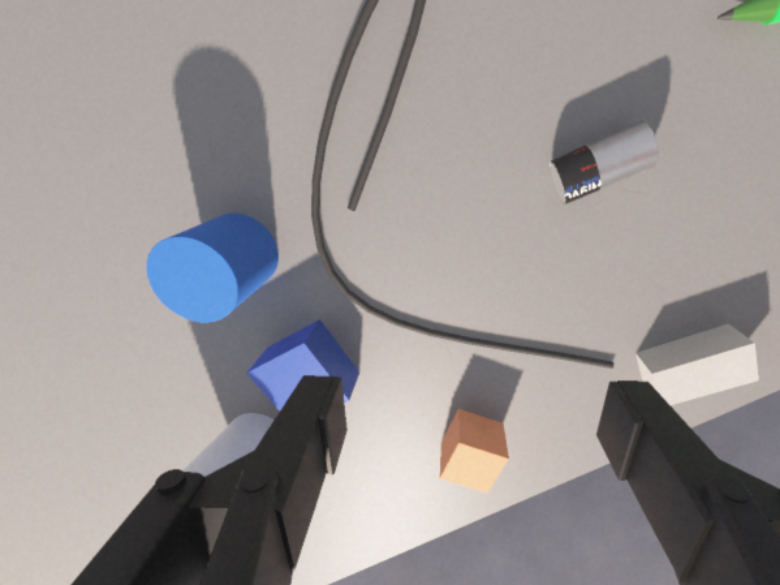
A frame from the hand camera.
Which would be closer to the fingertips, the block at x=473, y=451 or the battery at x=604, y=162? The battery
How do I reposition the tool tip sideways and up or down so it's aimed at the point at x=24, y=186 (inches)? Left: 11.0in and up: 1.1in
so is the block at x=699, y=364 left of the tool tip or what No
tool tip to the block at x=301, y=360, distance please
I need it in inches. 7.5in
